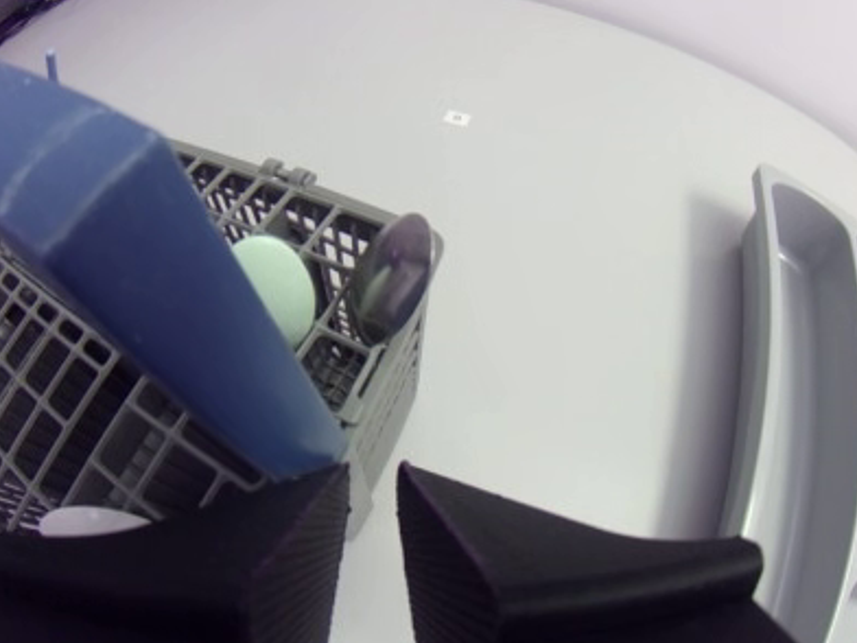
Q1. How wide is the metal spoon near 398,261, so I know how far to open the claw?
A1. 0.7 inches wide.

Q2. Longest visible extent of the metal spoon near 398,261?
A2. Roughly 1.2 inches at its longest.

